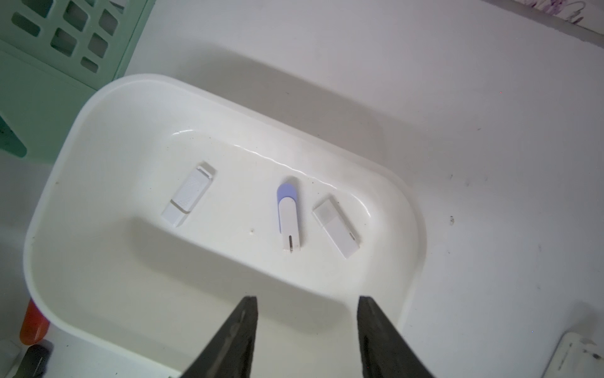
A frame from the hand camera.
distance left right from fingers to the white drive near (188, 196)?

About 107 mm left, I think.

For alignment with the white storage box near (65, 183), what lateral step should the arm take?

Best guess: 171 mm left.

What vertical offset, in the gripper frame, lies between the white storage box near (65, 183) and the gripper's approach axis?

That's 23 mm up, gripper frame.

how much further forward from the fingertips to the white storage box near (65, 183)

That'd be 74 mm.

